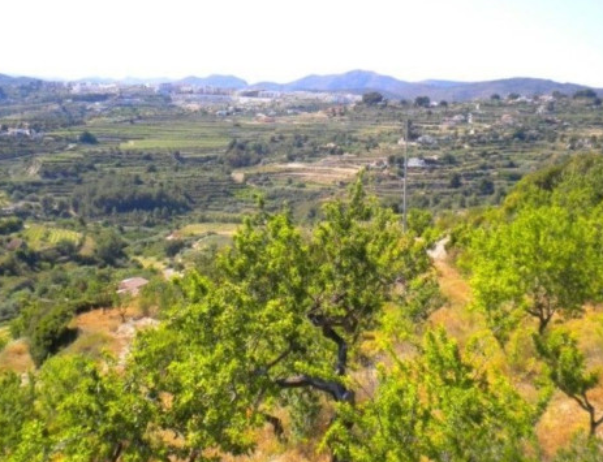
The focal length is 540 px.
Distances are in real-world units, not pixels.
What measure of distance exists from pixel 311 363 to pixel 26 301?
169 ft

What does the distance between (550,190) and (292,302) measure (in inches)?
1454

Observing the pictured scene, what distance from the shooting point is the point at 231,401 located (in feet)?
23.4

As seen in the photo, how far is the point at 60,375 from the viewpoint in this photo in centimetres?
1491

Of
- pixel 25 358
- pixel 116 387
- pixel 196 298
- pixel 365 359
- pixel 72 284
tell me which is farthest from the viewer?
pixel 72 284

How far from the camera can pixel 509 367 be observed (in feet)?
46.2

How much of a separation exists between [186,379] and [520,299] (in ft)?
28.3

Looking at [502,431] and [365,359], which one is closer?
[502,431]

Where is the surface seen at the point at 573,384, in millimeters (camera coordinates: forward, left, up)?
(8929, -4610, -2603)

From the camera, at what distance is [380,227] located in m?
11.0

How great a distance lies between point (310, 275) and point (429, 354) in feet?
9.61

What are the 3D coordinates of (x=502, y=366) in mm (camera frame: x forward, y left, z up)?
(15305, -5785, -3909)

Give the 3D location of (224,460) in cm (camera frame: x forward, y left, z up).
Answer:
(1198, 171, -512)

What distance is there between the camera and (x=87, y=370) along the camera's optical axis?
671 centimetres

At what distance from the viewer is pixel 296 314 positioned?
893 centimetres

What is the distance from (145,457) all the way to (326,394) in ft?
22.6

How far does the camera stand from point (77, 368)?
14.2m

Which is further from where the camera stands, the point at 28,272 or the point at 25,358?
the point at 28,272

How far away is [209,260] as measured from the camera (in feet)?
106

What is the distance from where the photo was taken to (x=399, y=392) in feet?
24.3

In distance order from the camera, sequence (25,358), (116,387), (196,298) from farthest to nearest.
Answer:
1. (25,358)
2. (196,298)
3. (116,387)

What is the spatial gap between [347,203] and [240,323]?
4249 millimetres
